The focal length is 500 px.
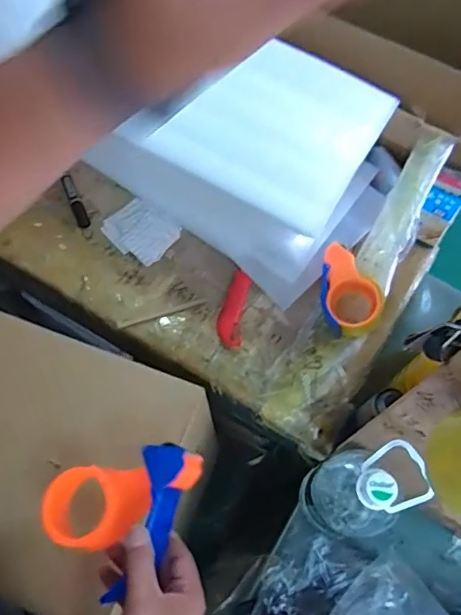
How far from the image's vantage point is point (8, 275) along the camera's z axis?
1436 mm

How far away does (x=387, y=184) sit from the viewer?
881 mm

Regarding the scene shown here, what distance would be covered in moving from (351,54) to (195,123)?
30.3 centimetres

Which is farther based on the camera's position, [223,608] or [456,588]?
[223,608]

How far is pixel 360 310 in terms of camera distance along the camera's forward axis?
0.793 metres

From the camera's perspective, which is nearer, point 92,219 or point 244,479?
point 92,219

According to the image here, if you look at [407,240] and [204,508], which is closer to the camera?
[407,240]

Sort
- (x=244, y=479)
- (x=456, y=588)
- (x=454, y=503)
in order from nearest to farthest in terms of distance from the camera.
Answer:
(x=454, y=503) → (x=456, y=588) → (x=244, y=479)

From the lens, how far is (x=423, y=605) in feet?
2.028

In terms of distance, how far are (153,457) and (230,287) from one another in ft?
1.347

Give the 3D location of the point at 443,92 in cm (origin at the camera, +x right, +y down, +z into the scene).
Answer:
(33.8, -34.0, 79.9)

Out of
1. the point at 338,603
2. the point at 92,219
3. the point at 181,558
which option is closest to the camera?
the point at 181,558

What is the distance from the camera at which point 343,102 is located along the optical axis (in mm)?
738

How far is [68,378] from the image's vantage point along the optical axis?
644 millimetres

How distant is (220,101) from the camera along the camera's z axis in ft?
2.318

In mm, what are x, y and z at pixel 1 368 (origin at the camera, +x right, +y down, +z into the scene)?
(-297, 80, 656)

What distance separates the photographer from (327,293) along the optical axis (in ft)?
2.488

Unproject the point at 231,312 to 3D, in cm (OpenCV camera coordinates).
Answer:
(0.3, 0.9, 80.9)

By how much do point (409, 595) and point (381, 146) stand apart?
27.82 inches

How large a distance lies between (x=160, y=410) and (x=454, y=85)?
666 millimetres

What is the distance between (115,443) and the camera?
0.609 meters

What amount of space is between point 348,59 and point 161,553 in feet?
2.521

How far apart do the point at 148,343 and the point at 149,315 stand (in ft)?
0.149
